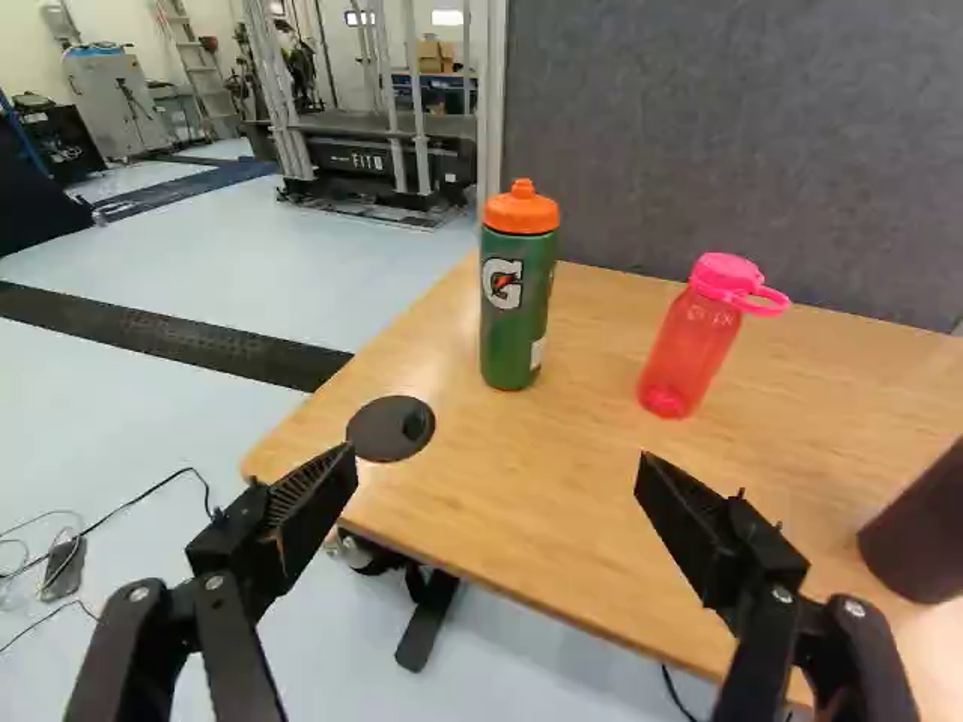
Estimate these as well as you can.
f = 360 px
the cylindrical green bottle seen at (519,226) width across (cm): 6.9
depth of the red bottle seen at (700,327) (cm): 33.8
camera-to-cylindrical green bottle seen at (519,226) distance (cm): 30.6
